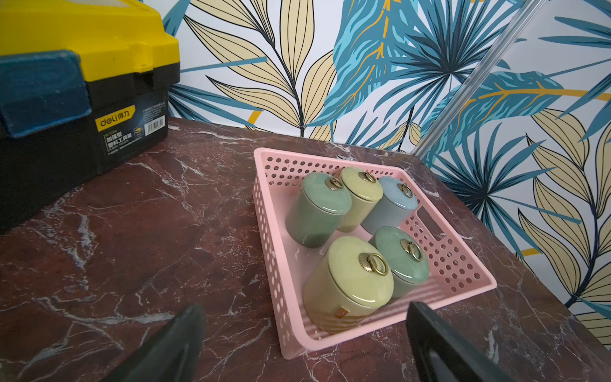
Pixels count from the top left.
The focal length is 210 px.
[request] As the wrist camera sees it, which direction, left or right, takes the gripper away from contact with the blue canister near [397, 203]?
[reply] left
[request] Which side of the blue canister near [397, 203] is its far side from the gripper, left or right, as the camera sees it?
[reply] right
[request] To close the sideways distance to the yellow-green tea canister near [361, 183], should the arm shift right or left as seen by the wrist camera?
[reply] right
